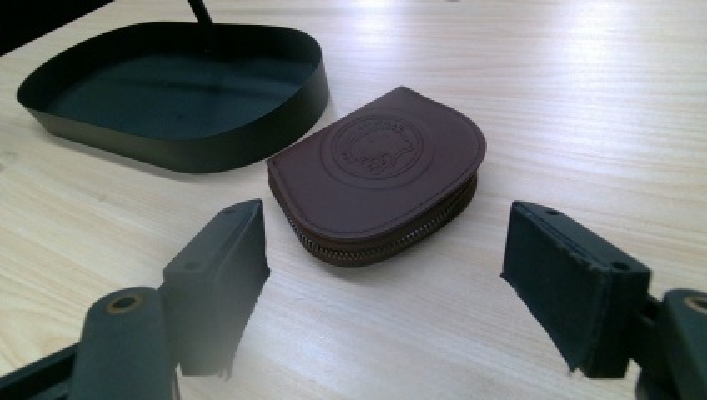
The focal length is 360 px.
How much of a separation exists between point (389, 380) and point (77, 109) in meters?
0.368

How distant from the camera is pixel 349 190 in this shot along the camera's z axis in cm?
17.5

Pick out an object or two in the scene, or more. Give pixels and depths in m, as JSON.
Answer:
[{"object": "brown zip pouch", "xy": [379, 172], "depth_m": 0.180}]

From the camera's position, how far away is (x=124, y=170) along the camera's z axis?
0.258 meters

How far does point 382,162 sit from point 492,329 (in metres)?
0.091

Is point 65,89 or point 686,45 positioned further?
point 65,89

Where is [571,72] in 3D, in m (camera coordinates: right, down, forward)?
(0.156, -0.091, 0.258)

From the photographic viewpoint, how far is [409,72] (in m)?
0.290

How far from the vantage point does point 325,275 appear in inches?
6.94

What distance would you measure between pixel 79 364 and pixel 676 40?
373mm

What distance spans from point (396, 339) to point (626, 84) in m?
0.230

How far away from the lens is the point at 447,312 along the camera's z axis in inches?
6.11

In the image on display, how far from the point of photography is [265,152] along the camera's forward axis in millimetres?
241

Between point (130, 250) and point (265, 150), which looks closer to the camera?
point (130, 250)

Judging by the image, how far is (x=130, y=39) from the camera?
38.4cm

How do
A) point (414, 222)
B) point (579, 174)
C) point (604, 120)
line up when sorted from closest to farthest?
point (414, 222) < point (579, 174) < point (604, 120)

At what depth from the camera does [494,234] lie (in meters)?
0.178

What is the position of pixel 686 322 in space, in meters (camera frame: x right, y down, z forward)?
(0.052, 0.019, 0.057)
